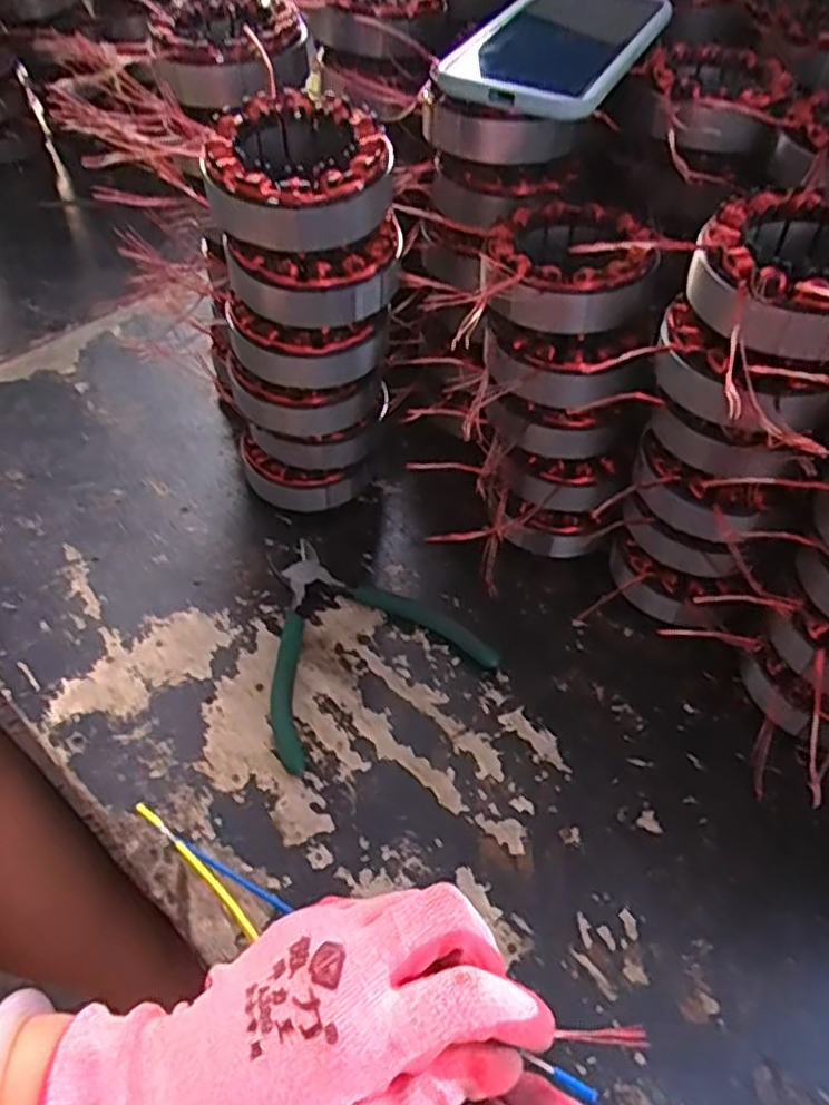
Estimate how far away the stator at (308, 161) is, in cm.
37.1
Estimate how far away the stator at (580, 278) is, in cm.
38.9
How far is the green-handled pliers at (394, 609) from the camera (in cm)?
45.5
